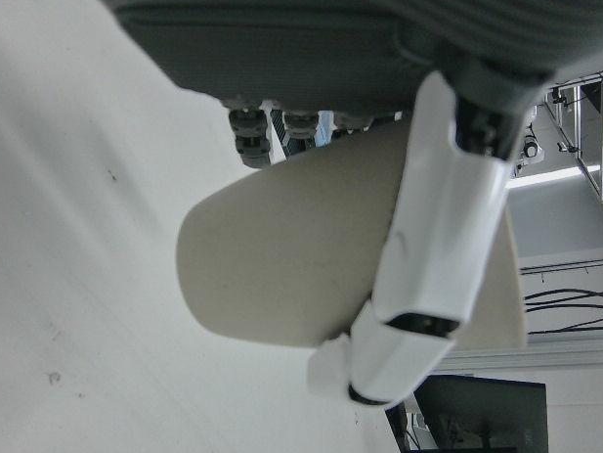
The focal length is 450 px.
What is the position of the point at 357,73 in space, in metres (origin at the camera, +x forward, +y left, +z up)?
(0.121, -0.015, 0.041)

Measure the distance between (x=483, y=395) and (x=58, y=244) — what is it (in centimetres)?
114.4

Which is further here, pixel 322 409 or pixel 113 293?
pixel 322 409

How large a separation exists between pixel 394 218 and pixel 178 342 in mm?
289

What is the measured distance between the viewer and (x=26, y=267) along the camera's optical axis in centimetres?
25.3

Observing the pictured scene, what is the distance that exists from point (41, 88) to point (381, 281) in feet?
0.851

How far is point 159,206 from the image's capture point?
37.0 centimetres

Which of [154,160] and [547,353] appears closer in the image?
[154,160]

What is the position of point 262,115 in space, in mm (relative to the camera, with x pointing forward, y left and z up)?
(196, 17, 48)

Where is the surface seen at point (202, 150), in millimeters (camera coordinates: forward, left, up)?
(443, 97, 75)

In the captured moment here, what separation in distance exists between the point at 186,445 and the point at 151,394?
6.0 centimetres

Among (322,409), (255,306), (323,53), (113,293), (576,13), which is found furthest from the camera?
(322,409)

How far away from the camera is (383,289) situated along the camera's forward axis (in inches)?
4.98

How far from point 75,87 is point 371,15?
0.874 ft

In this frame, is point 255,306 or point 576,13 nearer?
point 576,13

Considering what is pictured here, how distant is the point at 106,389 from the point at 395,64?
27.4cm

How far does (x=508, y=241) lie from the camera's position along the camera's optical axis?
0.137 metres

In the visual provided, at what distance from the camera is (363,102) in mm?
136

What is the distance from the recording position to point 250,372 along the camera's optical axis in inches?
18.37

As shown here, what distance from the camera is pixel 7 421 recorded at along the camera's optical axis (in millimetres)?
230

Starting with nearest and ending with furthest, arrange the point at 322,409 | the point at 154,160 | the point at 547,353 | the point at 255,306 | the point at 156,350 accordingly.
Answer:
the point at 255,306 < the point at 156,350 < the point at 154,160 < the point at 322,409 < the point at 547,353

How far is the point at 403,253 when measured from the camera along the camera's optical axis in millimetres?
120

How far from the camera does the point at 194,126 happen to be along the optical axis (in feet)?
1.439
